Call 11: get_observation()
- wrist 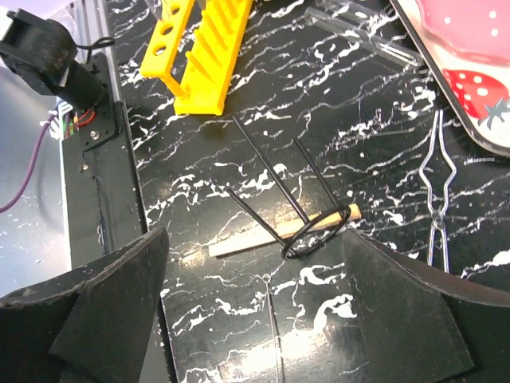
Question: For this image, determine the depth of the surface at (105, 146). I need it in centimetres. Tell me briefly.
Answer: Looks like 49.4cm.

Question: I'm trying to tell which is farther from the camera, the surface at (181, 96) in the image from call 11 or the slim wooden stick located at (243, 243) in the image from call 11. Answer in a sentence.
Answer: That would be the surface at (181, 96) in the image from call 11.

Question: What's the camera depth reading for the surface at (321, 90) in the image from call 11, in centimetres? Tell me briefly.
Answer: Estimated at 40.4cm.

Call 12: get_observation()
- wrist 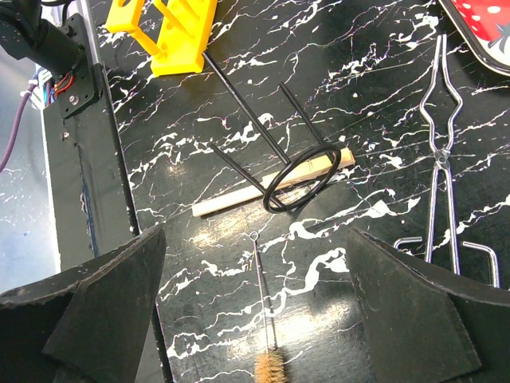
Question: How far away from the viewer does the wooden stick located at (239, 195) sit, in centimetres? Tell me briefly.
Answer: 32.7cm, roughly.

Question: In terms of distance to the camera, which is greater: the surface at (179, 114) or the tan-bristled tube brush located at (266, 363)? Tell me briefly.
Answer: the surface at (179, 114)

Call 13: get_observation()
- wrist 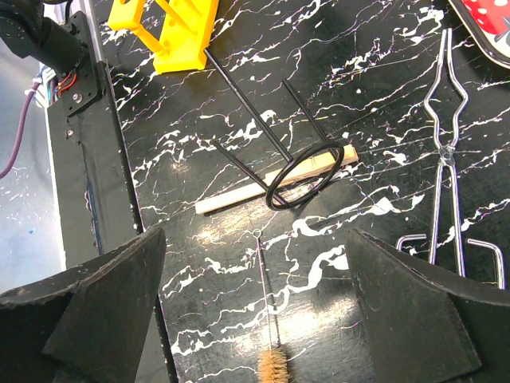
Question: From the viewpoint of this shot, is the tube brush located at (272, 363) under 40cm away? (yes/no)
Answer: Yes.

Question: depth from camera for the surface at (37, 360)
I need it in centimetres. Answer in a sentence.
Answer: The depth is 6.5cm.

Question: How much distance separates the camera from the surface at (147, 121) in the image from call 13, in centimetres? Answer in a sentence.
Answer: The depth is 41.8cm.

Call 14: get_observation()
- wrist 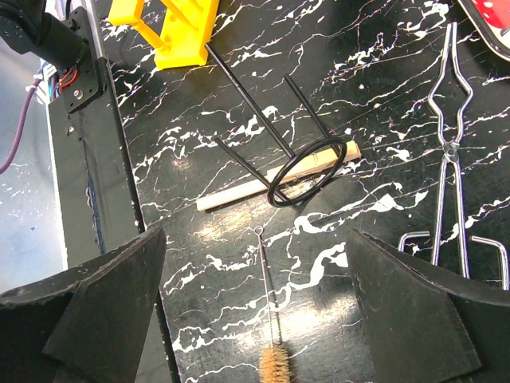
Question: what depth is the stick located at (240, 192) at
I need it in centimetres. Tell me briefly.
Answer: 32.6cm from the camera.

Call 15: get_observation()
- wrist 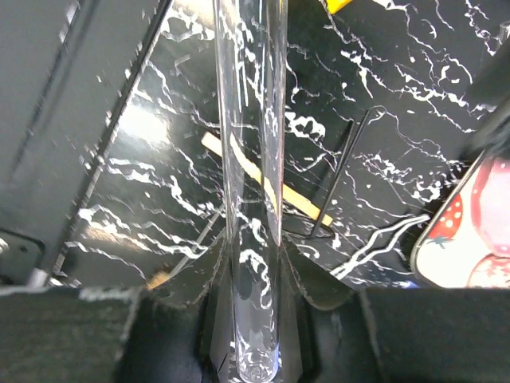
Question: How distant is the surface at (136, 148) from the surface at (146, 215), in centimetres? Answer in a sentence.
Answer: It's about 7.2cm.

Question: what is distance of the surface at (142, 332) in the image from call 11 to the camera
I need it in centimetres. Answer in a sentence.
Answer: That's 11.6cm.

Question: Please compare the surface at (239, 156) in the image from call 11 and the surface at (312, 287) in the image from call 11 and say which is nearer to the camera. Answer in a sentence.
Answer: The surface at (312, 287) in the image from call 11 is in front.

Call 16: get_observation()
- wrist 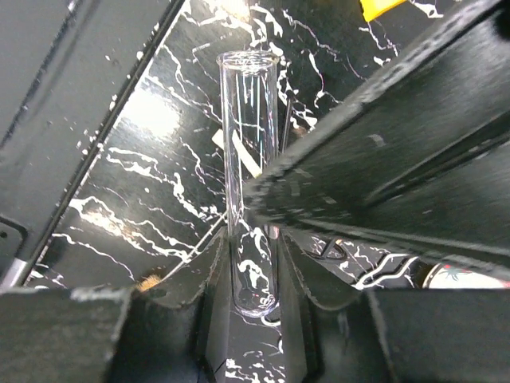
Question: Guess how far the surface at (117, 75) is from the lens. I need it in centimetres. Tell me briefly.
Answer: Roughly 27.1cm from the viewpoint.

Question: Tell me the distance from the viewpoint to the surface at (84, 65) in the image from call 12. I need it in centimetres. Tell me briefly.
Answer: 48.4cm, roughly.

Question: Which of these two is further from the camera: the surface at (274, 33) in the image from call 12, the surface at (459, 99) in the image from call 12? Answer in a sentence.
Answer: It's the surface at (274, 33) in the image from call 12.

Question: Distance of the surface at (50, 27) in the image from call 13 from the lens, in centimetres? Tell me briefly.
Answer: Roughly 44.0cm from the viewpoint.

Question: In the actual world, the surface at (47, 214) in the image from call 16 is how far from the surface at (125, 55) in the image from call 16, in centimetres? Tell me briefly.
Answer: Estimated: 16.4cm.

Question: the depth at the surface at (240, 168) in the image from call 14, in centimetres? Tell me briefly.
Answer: 34.4cm, roughly.

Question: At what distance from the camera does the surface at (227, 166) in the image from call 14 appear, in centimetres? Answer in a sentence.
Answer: I'd estimate 35.1cm.

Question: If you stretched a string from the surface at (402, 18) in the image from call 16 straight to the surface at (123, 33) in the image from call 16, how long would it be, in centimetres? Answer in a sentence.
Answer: They're about 26.3cm apart.

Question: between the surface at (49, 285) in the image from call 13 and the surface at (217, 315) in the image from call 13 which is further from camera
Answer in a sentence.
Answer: I'd go with the surface at (217, 315) in the image from call 13.

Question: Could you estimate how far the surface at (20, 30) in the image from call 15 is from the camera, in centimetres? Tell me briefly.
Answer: About 27.0cm from the camera.

